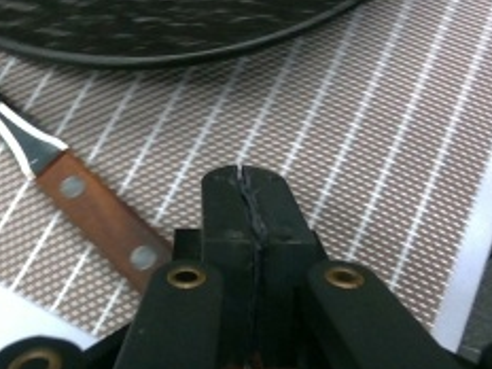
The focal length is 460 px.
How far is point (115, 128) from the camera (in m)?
0.14
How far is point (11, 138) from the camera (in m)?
0.13
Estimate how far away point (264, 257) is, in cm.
7.6
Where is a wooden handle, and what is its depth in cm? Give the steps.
Pixel: (134, 247)
Opposite edges: (87, 237), (122, 203)
Apparent span = sqrt((122 - 87)^2 + (237 - 203)^2) = 49 px
True span ≈ 1.2 cm
Distance from the camera = focal length * true span / apparent span = 460 * 1.2 / 49 = 11.3 cm
